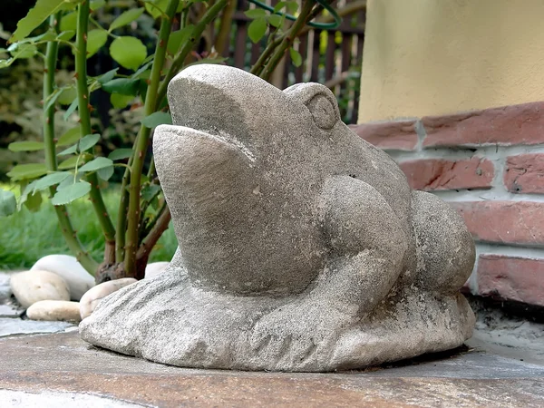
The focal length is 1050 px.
depth of the stone frog sculpture at <286, 241>
Answer: 36.9 in.
depth of the plant stem at <52, 154>
Answer: 50.8 in.
depth of point <437, 330>
Answer: 39.2 in.
depth of the single red brick at <449, 173>
Answer: 48.6 in.
